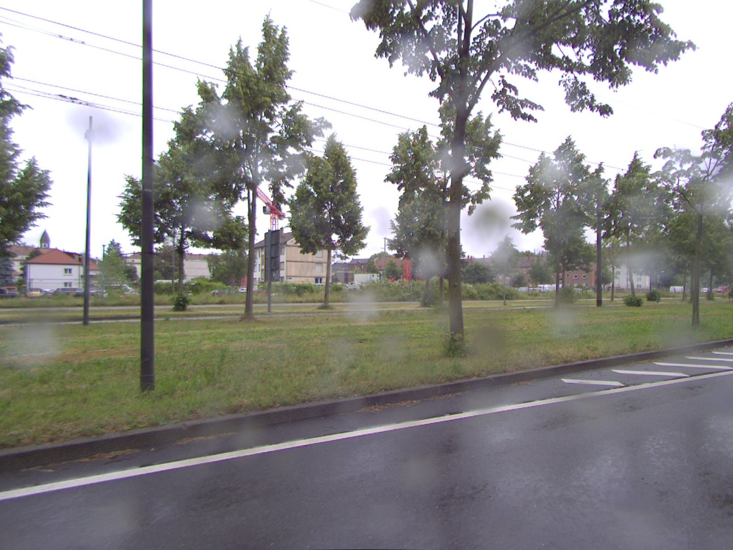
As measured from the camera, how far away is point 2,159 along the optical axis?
68.7ft

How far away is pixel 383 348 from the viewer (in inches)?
394

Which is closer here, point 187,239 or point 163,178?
point 163,178

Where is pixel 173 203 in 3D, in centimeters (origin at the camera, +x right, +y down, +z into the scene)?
(-1150, -408, 2697)

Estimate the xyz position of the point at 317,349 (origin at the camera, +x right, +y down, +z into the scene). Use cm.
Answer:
(-104, 153, 959)

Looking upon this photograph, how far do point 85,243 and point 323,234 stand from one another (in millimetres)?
19682

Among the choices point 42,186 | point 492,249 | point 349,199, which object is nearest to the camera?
point 42,186

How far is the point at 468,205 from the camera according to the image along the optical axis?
963 inches

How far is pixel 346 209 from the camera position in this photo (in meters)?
31.9

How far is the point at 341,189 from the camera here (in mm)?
32820

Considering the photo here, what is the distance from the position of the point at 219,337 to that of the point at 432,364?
6904mm

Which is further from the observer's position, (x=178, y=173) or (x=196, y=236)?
(x=196, y=236)

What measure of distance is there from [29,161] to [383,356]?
21996mm

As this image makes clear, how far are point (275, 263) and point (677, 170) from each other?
67.3 feet

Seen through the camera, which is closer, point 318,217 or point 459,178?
point 459,178

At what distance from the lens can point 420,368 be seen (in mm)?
7295

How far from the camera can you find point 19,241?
873 inches

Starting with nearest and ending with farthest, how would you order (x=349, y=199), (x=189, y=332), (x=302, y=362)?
(x=302, y=362), (x=189, y=332), (x=349, y=199)

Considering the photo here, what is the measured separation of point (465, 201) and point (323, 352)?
17.6 m

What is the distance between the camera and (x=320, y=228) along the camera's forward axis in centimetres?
3440

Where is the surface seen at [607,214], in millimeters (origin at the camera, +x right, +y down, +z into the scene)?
(18242, -4383, 34141)

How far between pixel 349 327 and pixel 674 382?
9339 millimetres

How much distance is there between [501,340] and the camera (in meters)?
10.3
